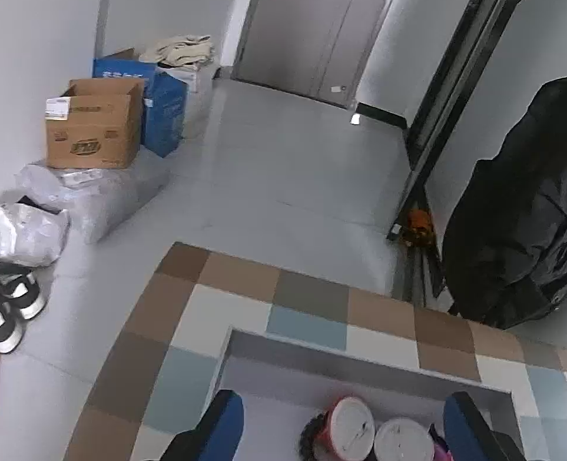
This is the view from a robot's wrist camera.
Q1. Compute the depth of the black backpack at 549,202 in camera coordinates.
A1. 38.8 centimetres

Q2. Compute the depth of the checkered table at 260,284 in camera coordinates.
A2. 30.0 centimetres

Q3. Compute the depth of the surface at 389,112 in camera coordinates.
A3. 233.8 centimetres

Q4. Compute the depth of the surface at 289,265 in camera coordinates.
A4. 98.0 centimetres

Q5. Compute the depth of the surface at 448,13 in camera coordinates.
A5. 184.6 centimetres

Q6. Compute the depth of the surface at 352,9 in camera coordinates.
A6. 200.0 centimetres

